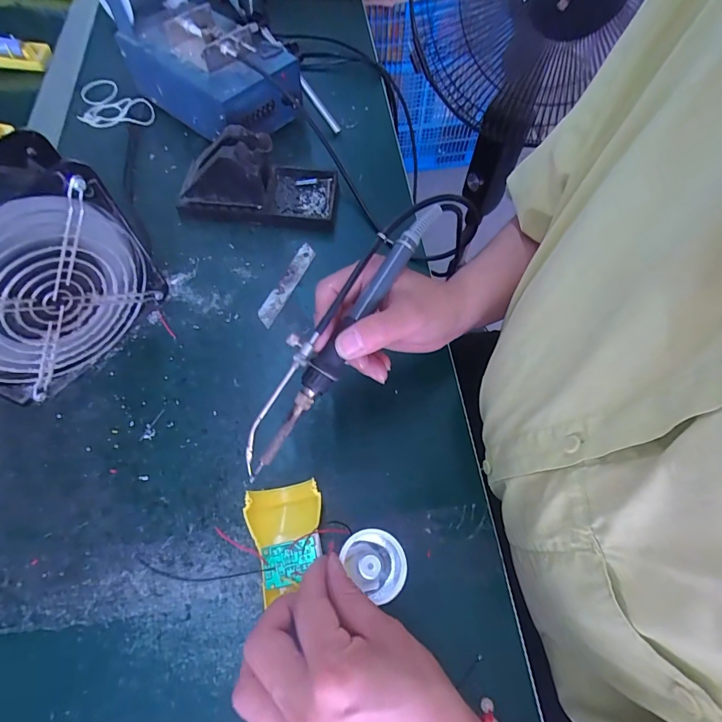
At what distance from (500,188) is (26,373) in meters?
0.69

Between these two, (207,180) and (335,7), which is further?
(335,7)

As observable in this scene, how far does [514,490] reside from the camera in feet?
0.85

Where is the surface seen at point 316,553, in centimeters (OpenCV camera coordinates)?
(-3.0, 12.7, 27.1)

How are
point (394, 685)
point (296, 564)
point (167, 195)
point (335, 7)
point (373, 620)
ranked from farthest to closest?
point (335, 7) > point (167, 195) > point (296, 564) > point (373, 620) > point (394, 685)

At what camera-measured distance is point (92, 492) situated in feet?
1.01

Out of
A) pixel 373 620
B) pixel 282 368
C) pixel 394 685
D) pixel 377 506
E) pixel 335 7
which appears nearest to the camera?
pixel 394 685

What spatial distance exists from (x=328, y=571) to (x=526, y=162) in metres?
0.34

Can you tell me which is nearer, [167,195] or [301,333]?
[301,333]

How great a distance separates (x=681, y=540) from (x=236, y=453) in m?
0.28

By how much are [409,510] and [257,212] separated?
32.0 centimetres

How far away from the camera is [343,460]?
1.079 feet

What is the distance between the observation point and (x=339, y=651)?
0.630 feet

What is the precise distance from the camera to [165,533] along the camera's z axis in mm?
297

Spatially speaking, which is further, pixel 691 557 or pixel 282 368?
pixel 282 368

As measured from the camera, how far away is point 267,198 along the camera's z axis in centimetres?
42.4

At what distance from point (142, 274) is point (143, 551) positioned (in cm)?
21.6

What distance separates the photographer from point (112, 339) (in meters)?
0.35

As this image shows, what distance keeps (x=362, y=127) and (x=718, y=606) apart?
553mm

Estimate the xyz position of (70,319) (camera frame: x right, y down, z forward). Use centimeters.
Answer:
(-21.8, -3.1, 30.8)

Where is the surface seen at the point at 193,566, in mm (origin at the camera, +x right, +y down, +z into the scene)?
(-118, 144, 288)

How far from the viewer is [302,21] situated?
0.56 meters

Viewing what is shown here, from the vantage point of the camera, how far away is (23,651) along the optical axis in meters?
0.26
